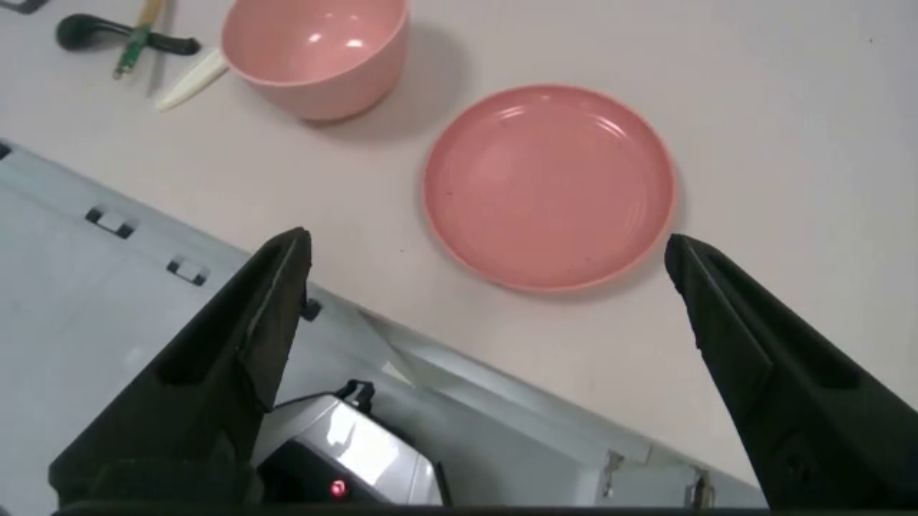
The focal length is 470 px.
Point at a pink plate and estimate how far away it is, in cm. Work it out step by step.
Position in the image: (550, 178)
Edges: (423, 188), (674, 188)
Size in the image = 674 - 423 = 251 px
True size: about 17.9 cm
Depth = focal length * true size / size in the image = 470 * 17.9 / 251 = 33.5 cm
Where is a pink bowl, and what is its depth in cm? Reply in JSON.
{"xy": [317, 50], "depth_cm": 42.6}
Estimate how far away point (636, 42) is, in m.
0.429
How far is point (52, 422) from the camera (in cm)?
116.1
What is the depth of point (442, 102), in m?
0.409
